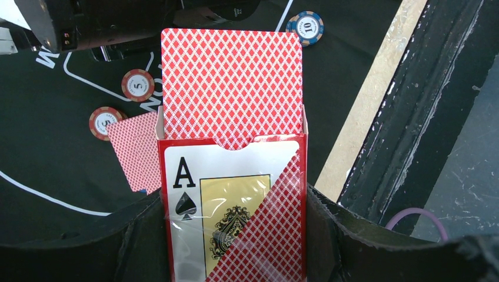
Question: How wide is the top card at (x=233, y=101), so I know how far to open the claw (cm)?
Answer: 6 cm.

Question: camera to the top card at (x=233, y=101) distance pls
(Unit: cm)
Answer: 11 cm.

